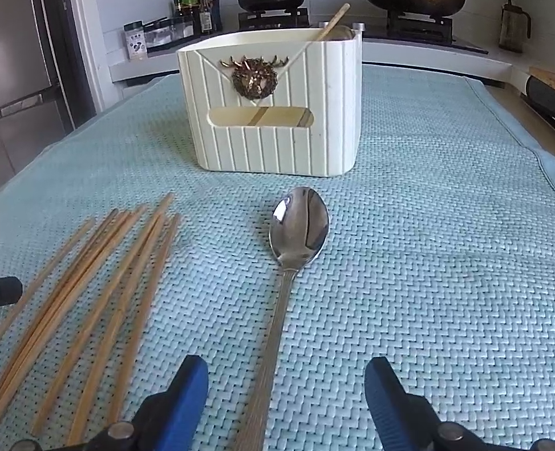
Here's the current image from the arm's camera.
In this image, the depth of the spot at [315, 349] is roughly 176 mm.
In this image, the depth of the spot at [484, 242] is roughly 234 mm.
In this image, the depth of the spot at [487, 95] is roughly 561 mm.
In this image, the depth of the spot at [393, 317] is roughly 188 mm.
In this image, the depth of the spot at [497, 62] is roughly 615 mm.
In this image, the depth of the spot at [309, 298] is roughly 206 mm.
